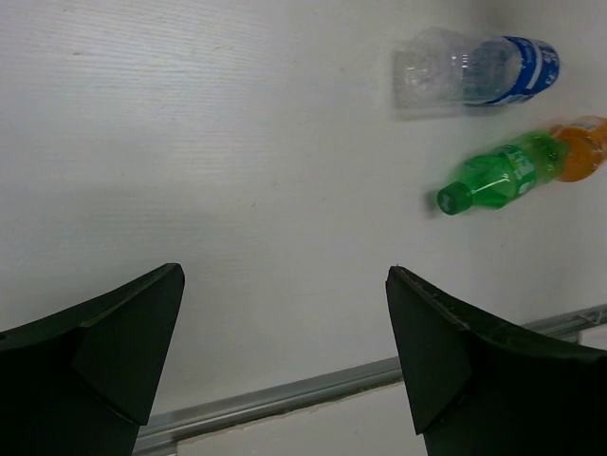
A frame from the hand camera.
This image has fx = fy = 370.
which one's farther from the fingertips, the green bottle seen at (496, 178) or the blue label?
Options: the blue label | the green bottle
the blue label
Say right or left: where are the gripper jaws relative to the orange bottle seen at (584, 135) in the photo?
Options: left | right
left
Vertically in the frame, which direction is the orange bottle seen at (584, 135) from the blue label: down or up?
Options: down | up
down
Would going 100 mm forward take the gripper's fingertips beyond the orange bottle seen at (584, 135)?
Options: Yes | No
No
